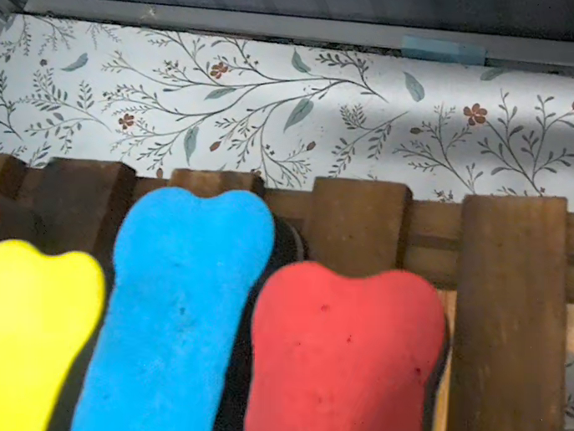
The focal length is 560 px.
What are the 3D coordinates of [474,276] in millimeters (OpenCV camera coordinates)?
(43, 13, 124)

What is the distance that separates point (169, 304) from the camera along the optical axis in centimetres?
13.0

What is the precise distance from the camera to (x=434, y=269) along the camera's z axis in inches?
5.18

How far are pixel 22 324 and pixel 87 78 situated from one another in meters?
0.491

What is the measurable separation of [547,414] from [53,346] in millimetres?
106

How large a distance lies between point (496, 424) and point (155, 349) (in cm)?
7.1

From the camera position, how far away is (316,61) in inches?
19.70

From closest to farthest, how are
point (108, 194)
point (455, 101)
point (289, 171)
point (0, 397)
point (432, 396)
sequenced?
1. point (432, 396)
2. point (0, 397)
3. point (108, 194)
4. point (455, 101)
5. point (289, 171)

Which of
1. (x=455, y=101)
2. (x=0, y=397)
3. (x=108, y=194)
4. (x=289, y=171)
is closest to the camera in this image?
(x=0, y=397)

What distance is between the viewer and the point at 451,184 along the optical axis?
414 mm

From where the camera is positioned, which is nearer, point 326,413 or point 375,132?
point 326,413

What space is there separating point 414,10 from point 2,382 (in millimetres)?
410

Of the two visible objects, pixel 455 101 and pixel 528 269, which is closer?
pixel 528 269

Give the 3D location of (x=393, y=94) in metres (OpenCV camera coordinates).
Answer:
(0.090, -0.093, 0.458)

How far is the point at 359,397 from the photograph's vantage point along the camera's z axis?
4.32 inches

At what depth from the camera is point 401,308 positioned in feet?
0.375

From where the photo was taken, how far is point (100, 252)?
16.8cm

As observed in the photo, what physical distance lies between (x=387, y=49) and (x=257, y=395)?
1.359ft

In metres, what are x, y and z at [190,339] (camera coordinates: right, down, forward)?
(-0.017, 0.023, 0.125)

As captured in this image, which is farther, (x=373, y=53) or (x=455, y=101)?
(x=373, y=53)

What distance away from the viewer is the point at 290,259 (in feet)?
0.440

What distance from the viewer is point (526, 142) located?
39.7 centimetres

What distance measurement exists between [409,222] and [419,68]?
1.138ft
